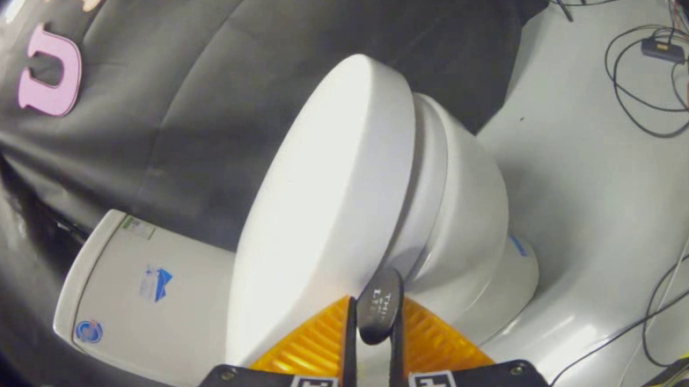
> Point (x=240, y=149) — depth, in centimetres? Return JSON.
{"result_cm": 66.9}
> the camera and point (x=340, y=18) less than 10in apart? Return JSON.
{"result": false}
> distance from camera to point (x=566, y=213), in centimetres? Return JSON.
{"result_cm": 40.2}
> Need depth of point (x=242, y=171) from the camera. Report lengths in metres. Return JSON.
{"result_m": 0.710}
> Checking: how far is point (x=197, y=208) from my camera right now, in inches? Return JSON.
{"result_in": 30.0}
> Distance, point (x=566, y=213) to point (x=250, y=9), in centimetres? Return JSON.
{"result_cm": 78.0}
